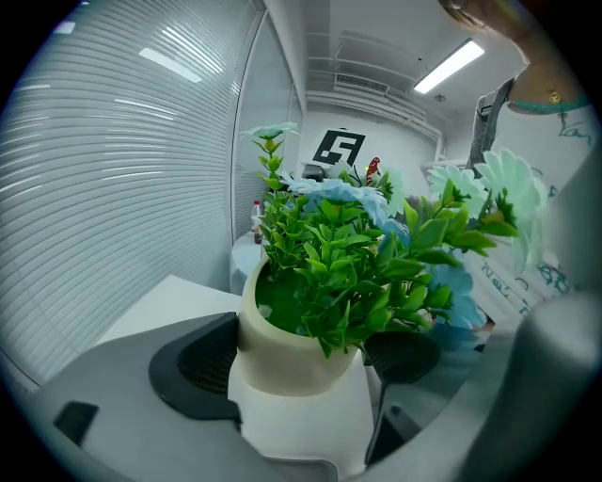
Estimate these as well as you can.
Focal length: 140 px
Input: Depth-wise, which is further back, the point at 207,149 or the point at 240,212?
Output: point at 240,212
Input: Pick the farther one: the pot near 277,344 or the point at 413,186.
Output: point at 413,186
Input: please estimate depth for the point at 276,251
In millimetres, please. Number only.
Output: 108
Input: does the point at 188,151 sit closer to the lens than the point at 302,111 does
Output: yes
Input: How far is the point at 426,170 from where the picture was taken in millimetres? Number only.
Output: 2463
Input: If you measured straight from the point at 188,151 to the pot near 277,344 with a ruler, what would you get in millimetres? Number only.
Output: 701
